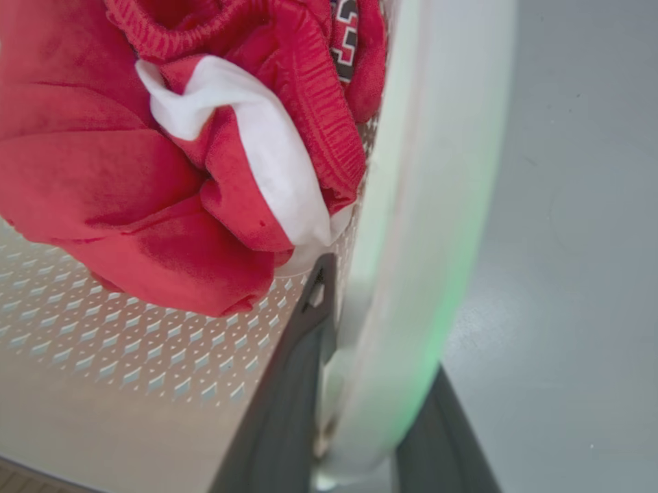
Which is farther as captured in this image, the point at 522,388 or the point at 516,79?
the point at 522,388

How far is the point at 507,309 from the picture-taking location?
23.2cm

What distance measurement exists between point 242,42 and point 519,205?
18.5cm

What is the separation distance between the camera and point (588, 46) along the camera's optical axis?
178 millimetres

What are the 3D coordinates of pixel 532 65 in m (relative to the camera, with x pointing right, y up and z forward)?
(0.118, 0.105, 0.187)

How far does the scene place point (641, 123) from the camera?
0.605ft

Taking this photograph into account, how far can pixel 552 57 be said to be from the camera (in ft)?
0.603

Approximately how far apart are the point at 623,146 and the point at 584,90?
0.137 feet

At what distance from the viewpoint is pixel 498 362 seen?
246 mm

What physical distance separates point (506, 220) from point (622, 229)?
72mm

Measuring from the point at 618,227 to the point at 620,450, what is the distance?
18.3cm

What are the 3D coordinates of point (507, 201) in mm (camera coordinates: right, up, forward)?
(116, 29, 215)

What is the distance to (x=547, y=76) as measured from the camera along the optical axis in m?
0.187

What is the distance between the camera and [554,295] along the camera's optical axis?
0.223 meters

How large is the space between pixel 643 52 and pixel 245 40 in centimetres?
21.5

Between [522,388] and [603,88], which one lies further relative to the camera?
[522,388]

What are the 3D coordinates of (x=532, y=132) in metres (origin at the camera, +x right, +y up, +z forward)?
(0.124, 0.070, 0.199)

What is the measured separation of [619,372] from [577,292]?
0.234 ft

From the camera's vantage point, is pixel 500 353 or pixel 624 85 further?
pixel 500 353

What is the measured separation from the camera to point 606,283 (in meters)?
0.215

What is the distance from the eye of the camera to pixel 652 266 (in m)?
0.206
